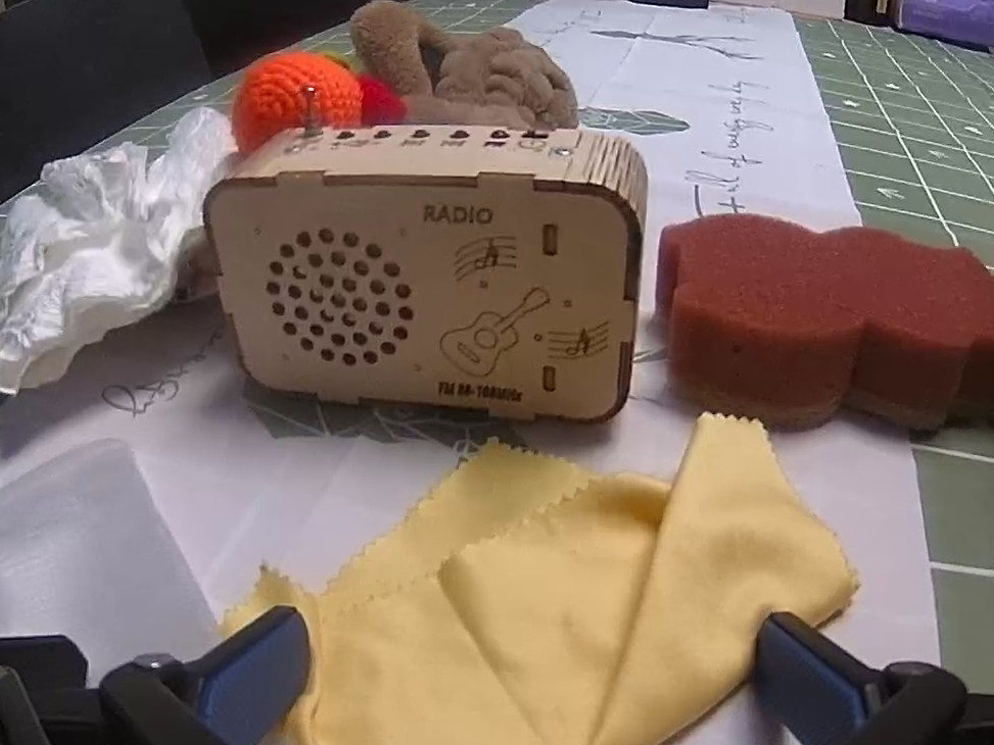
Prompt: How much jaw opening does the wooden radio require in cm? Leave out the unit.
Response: 7.5

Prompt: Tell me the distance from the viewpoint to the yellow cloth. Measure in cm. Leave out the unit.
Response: 16.1

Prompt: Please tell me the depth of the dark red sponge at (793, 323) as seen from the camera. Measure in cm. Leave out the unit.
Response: 19.4

